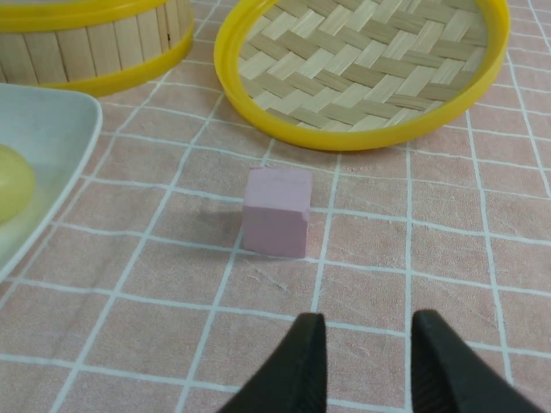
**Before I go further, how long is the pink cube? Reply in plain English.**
I make the pink cube about 4.8 centimetres.

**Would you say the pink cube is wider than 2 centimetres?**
yes

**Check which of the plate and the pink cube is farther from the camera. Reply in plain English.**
The plate is further away.

